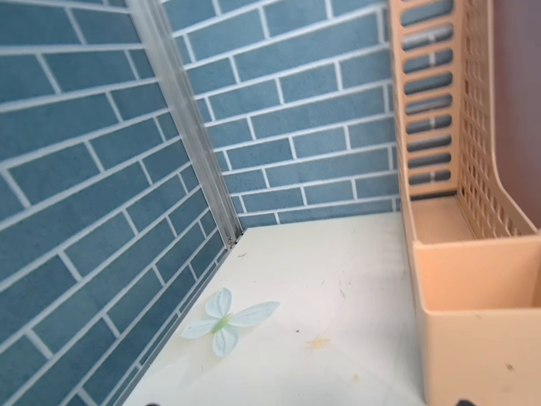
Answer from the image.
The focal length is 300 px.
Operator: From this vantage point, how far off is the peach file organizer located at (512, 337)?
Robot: Along the camera's viewing axis, the peach file organizer located at (512, 337) is 13.6 cm out.
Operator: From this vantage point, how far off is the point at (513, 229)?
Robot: Along the camera's viewing axis, the point at (513, 229) is 21.6 cm out.
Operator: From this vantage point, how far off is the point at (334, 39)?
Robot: Along the camera's viewing axis, the point at (334, 39) is 41.2 cm out.
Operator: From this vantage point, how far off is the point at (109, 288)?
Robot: Along the camera's viewing axis, the point at (109, 288) is 38.1 cm out.
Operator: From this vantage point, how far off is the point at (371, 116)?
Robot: Along the camera's viewing axis, the point at (371, 116) is 43.3 cm out.
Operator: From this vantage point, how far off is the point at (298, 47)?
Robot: Along the camera's viewing axis, the point at (298, 47) is 43.5 cm out.
